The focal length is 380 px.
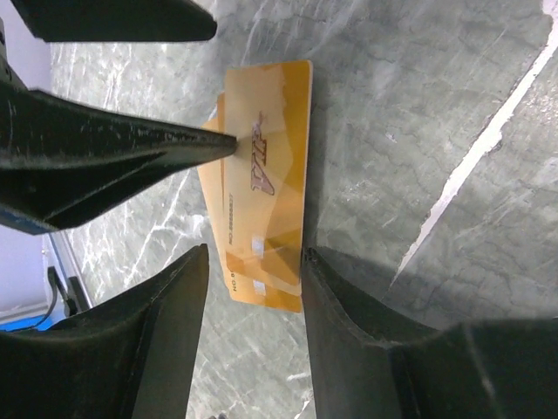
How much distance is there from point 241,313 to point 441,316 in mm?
112

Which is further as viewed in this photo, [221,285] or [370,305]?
[221,285]

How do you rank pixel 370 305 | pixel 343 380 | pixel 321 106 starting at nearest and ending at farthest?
1. pixel 343 380
2. pixel 370 305
3. pixel 321 106

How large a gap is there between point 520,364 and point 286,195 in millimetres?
123

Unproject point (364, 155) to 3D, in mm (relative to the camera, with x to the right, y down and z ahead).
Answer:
(29, -18, 128)

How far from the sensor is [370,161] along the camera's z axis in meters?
0.13

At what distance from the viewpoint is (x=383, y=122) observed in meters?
0.12

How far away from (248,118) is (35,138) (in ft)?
0.29

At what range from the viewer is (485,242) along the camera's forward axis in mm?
102

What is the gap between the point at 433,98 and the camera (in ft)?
0.35

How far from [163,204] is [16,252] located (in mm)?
562

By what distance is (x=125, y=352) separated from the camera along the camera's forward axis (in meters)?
0.06

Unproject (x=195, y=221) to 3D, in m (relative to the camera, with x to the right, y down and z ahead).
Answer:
(-0.050, 0.007, 0.225)

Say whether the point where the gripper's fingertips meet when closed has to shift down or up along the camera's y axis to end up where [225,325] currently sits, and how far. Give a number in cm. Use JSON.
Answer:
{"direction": "down", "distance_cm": 4.7}

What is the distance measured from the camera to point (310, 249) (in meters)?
0.14

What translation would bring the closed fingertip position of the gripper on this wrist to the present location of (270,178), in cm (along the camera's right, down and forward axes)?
(0.6, -3.1, 0.7)

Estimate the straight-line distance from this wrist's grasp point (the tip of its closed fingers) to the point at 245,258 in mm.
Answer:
28

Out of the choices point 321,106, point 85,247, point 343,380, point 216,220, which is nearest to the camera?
point 343,380

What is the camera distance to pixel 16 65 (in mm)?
474

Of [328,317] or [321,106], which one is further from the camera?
[321,106]

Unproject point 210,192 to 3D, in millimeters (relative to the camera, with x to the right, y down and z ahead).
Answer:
(-37, -9, 201)

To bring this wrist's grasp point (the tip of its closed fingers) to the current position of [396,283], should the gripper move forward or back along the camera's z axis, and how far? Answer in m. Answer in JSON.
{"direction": "back", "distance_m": 0.024}

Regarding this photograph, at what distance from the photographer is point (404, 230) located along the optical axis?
12.0 cm

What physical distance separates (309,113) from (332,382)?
95 mm

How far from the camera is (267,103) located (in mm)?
151

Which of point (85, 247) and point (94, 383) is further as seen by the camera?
point (85, 247)

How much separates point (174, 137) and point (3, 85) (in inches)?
2.21
